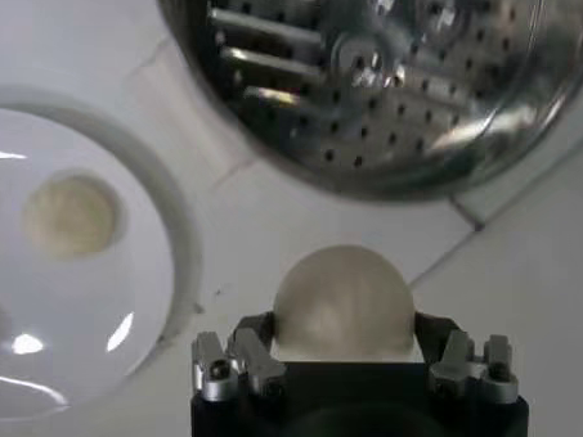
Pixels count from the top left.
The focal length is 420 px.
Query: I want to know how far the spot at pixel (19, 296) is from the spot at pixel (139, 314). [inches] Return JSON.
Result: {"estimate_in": 4.8}
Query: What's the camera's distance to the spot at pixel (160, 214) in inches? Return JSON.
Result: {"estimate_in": 18.4}
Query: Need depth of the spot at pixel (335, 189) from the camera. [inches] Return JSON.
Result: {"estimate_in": 10.3}
